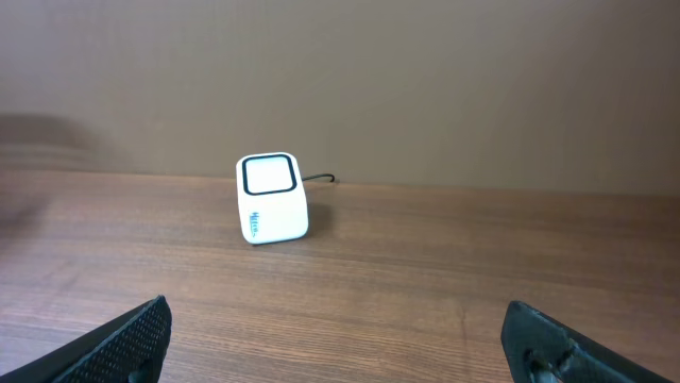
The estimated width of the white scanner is 8.8 centimetres.
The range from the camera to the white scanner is 46.3 centimetres.
